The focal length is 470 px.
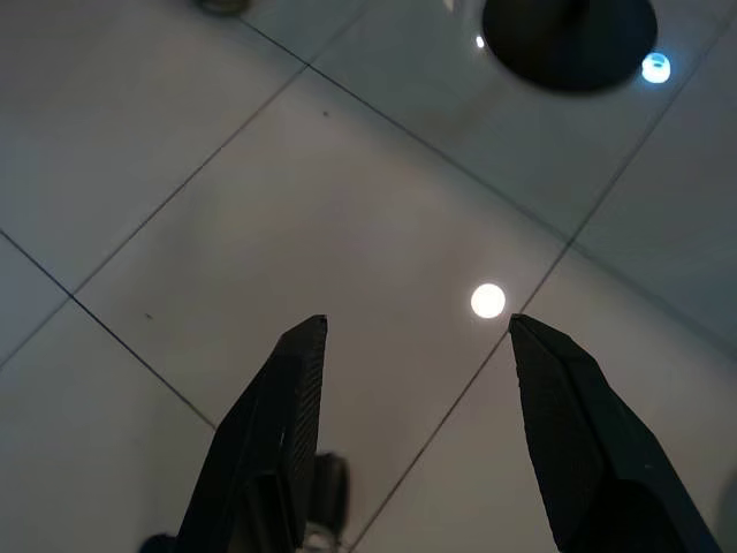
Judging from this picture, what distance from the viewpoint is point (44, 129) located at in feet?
2.957

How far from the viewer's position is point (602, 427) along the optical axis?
0.235ft

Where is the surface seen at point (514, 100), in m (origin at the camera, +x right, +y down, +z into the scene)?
(0.282, -0.330, 0.907)

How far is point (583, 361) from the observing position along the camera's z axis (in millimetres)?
86

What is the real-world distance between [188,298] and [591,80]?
85.6 cm

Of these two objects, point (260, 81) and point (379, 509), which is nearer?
point (379, 509)

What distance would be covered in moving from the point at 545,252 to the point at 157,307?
681 mm

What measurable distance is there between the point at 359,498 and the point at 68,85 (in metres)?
0.949

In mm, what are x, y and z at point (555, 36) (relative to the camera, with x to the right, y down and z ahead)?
(373, -468, 933)

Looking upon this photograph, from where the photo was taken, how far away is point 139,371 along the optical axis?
77.8cm

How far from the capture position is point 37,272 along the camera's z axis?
2.738 feet

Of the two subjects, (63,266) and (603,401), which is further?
(63,266)

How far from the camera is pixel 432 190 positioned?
0.855 m

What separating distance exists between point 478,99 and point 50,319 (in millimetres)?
877

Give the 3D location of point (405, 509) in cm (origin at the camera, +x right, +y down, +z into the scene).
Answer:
(5.4, 35.1, 68.6)

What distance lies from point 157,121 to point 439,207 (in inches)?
22.41

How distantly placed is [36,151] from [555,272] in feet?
3.241

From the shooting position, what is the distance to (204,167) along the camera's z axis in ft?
2.885

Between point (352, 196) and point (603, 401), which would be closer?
point (603, 401)

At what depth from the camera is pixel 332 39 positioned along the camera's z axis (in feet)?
3.177

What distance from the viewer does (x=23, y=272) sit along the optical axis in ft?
2.718

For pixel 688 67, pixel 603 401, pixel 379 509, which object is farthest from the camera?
pixel 688 67

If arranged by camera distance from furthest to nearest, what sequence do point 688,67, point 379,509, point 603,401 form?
1. point 688,67
2. point 379,509
3. point 603,401
